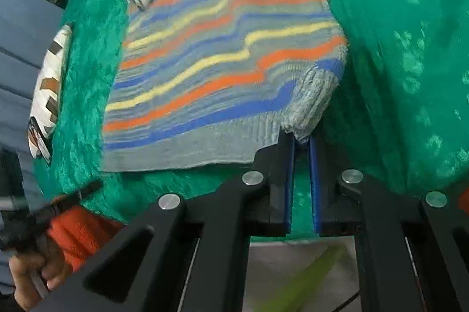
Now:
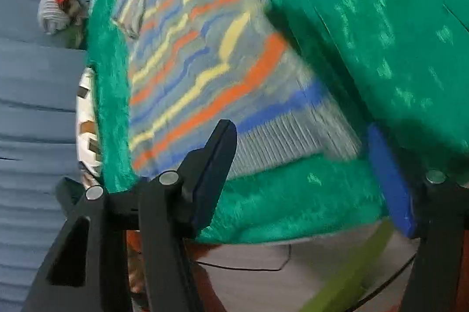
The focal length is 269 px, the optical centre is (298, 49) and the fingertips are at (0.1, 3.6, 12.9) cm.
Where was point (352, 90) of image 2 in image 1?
[390, 107]
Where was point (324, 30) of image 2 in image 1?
[376, 52]
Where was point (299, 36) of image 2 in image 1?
[354, 51]
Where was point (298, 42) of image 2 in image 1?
[351, 57]
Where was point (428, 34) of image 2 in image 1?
[455, 71]
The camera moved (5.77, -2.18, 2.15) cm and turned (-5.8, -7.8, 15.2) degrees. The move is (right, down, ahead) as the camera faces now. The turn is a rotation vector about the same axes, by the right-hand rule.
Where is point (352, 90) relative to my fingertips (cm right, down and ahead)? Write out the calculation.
Match in image 1: (390, 107)
Lens distortion: small
Without the rotation = (390, 107) rotated by (5.8, 7.8, -15.2) degrees = (441, 50)
Parallax in x = 441 - 352 = 89 px
Pixels from centre = 441 - 298 = 143 px
Depth = (focal length × move right - pixels from centre × move ahead) / parallax = (269 × 5.77 - 143 × 2.15) / 89 = (1552.13 - 307.45) / 89 = 1244.68 / 89 = 14.0 cm
Right of the camera = (x - centre x) × depth / focal length = (352 - 298) × 14.0 / 269 = 2.8 cm
Down from the camera = (y - centre y) × depth / focal length = (90 - 49) × 14.0 / 269 = 2.1 cm
From the fingertips = (right, down, depth) - fingertips = (2.8, 2.1, 14.0) - (0.1, 3.6, 12.9) = (2.7, -1.5, 1.1) cm
Would closing now pinch that exact spot? maybe
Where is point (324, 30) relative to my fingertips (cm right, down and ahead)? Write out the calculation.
Match in image 1: (376, 52)
Lens distortion: small
Without the rotation = (376, 52) rotated by (5.8, 7.8, -15.2) degrees = (412, -2)
Parallax in x = 412 - 324 = 88 px
Pixels from centre = 412 - 298 = 114 px
Depth = (focal length × move right - pixels from centre × move ahead) / parallax = (269 × 5.77 - 114 × 2.15) / 88 = (1552.13 - 245.1) / 88 = 1307.03 / 88 = 14.9 cm
Right of the camera = (x - centre x) × depth / focal length = (324 - 298) × 14.9 / 269 = 1.4 cm
Down from the camera = (y - centre y) × depth / focal length = (30 - 49) × 14.9 / 269 = -1.1 cm
From the fingertips = (right, down, depth) - fingertips = (1.4, -1.1, 14.9) - (0.1, 3.6, 12.9) = (1.3, -4.7, 2.0) cm
Would closing now pinch that exact spot? no
